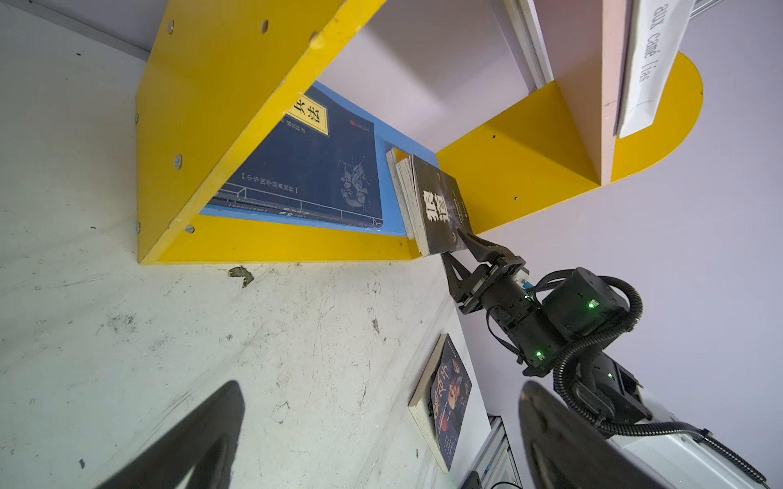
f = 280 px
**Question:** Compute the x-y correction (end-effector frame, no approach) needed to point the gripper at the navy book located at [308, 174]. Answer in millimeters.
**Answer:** left: 69, up: 23

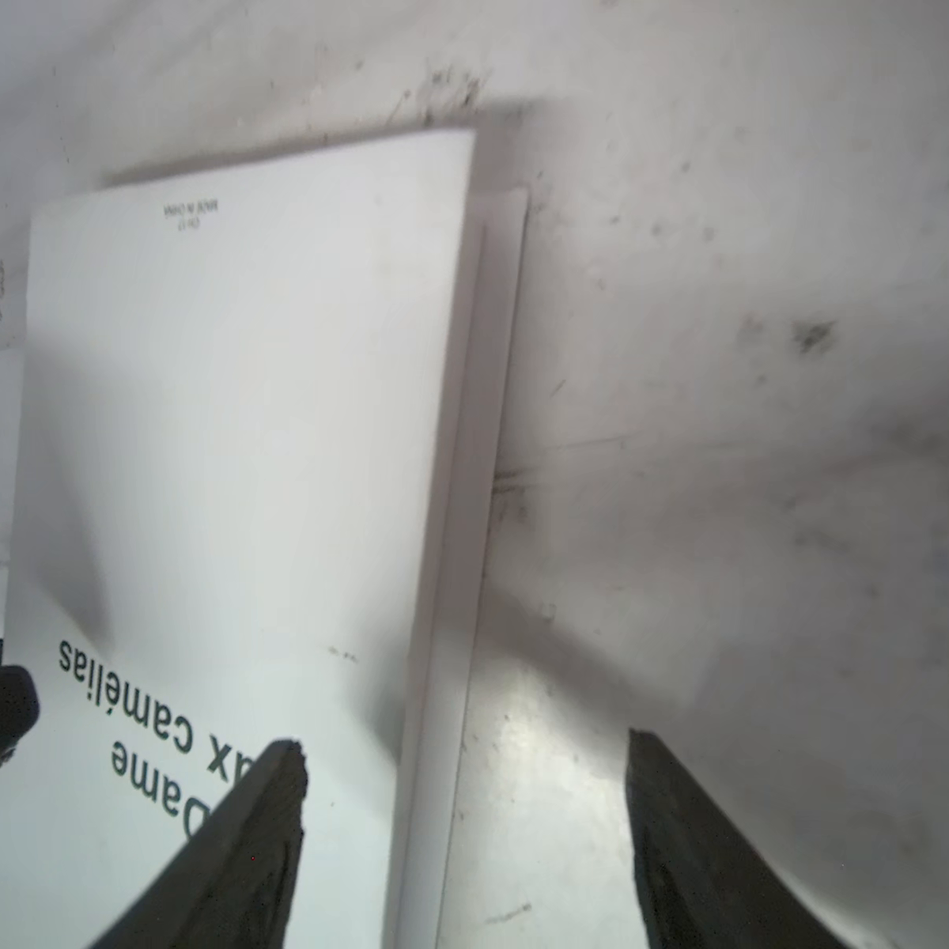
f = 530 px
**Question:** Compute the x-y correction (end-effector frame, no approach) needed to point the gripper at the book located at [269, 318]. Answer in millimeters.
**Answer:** left: 43, up: 59

